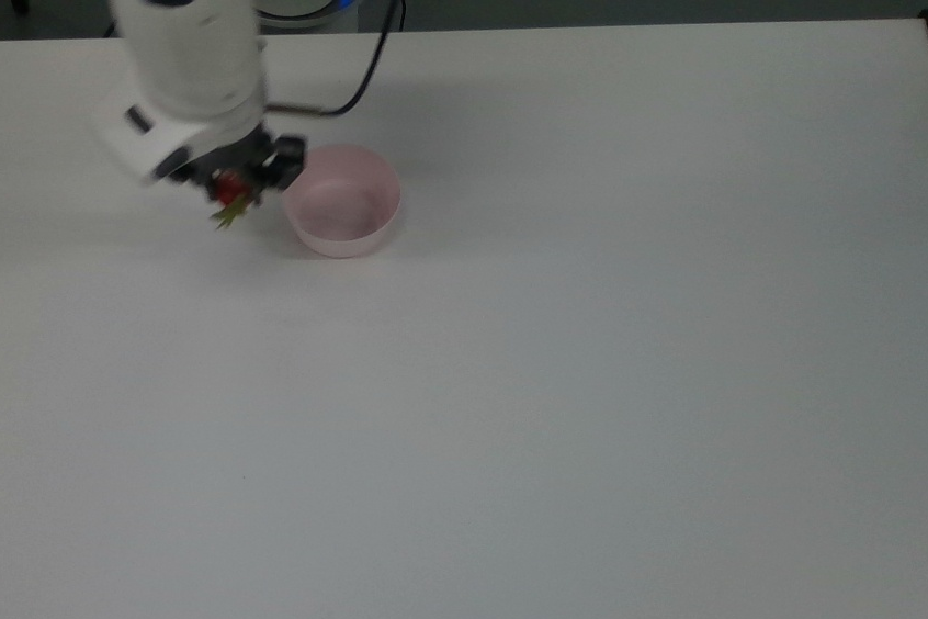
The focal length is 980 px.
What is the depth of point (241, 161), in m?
0.763
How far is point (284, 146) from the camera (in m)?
0.801
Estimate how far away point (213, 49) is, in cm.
59.5
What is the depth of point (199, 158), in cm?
74.8
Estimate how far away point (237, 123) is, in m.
0.691
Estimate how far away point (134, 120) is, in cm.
68.1
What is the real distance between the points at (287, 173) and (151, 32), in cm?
25.4
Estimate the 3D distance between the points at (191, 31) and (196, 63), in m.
0.030
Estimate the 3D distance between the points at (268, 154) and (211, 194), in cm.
10.6
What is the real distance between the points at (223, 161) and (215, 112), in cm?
8.5
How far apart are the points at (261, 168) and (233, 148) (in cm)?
11.7
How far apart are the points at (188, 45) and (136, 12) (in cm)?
3.4
